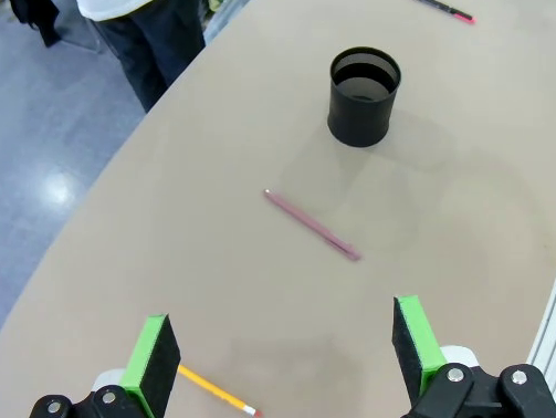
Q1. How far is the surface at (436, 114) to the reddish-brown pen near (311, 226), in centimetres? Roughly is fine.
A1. 24

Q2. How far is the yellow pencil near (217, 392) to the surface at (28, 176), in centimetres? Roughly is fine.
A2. 179

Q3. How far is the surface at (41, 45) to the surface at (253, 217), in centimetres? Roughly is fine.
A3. 240

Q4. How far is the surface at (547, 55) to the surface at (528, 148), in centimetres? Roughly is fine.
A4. 22

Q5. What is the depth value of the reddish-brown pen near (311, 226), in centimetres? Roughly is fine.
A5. 47

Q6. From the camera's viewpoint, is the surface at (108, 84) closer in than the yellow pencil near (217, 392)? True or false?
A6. false

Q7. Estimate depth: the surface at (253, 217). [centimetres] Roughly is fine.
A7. 49

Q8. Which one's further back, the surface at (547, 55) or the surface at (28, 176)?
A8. surface at (28, 176)

